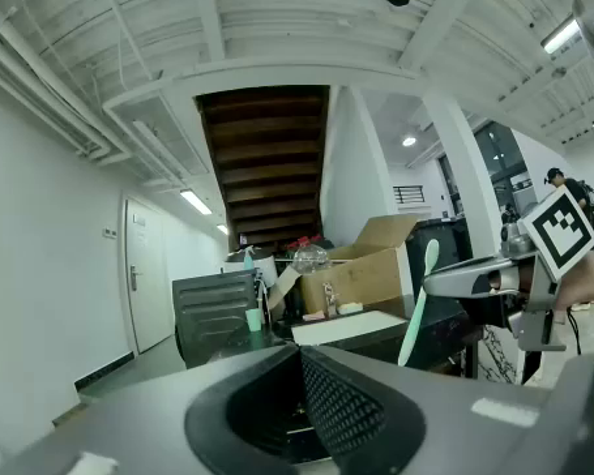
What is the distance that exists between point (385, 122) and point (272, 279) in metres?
3.123

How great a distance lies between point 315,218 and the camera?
2883mm

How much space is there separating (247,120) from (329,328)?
199.6 centimetres

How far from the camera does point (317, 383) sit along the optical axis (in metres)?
0.082

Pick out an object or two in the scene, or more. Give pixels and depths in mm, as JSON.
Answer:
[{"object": "toothbrush", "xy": [418, 311], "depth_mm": 210}, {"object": "cup", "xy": [253, 321], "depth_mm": 820}]

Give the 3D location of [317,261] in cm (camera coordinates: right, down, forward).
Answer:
(12.6, 14.5, 116.7)

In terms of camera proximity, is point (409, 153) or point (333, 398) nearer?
point (333, 398)

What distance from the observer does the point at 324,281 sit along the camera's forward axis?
98.7 centimetres

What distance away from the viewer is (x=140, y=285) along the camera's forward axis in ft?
6.911

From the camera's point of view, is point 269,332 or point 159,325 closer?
point 269,332

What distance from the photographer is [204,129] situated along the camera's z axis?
1681 millimetres

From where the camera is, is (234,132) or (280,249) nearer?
(234,132)

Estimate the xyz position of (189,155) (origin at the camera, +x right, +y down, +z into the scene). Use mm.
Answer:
(-1446, -1129, 2405)

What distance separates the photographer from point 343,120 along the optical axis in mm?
1782

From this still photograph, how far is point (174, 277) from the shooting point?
9.789ft

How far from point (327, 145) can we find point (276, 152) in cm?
66.5

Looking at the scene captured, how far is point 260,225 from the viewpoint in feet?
9.017

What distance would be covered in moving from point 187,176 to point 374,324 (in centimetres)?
309.4
